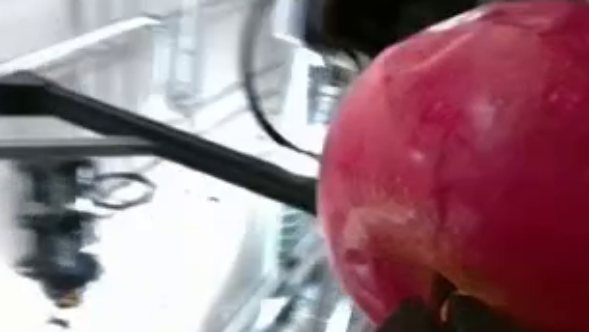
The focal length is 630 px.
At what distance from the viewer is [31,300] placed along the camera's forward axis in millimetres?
3136

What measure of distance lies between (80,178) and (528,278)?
3.002 metres

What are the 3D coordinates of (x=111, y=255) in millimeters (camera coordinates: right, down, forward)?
(-978, 492, 3485)

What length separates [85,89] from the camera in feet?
9.780

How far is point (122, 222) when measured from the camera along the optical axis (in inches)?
136.59

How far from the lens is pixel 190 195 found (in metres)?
3.900

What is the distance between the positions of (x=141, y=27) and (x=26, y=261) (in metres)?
1.223

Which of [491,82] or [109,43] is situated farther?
[109,43]

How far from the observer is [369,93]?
12.3cm

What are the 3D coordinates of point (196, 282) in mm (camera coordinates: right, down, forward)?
(-655, 798, 4298)

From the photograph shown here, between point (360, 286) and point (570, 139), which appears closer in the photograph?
point (570, 139)

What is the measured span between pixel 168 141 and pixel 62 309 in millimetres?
2835

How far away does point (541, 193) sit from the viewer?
0.322 feet

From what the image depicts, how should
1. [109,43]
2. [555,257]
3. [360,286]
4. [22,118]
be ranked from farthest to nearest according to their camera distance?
[109,43] → [22,118] → [360,286] → [555,257]

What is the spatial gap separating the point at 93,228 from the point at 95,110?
249.4cm

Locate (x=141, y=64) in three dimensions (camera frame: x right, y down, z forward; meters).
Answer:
(-0.741, -0.495, 3.252)

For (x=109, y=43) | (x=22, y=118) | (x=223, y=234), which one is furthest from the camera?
(x=223, y=234)

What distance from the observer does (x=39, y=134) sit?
2.833 feet

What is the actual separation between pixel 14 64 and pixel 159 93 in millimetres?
903

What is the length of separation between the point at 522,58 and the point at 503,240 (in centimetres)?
3.3

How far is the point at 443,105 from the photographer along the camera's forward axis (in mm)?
110

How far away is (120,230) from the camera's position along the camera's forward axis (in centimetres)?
348.0
